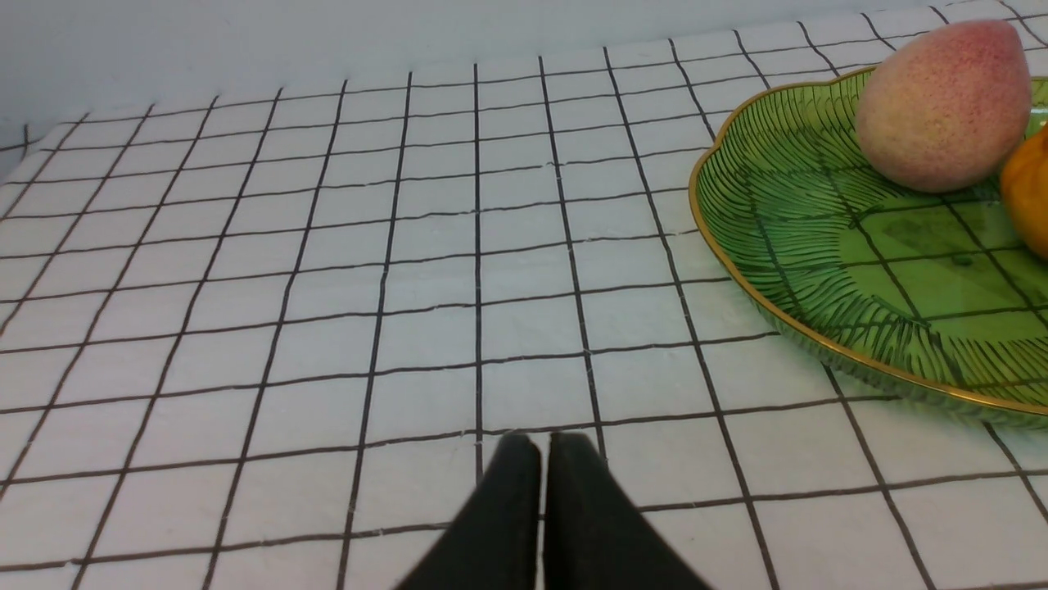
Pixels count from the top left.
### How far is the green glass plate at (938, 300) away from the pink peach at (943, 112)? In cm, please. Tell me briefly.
About 9.2 cm, straight-line.

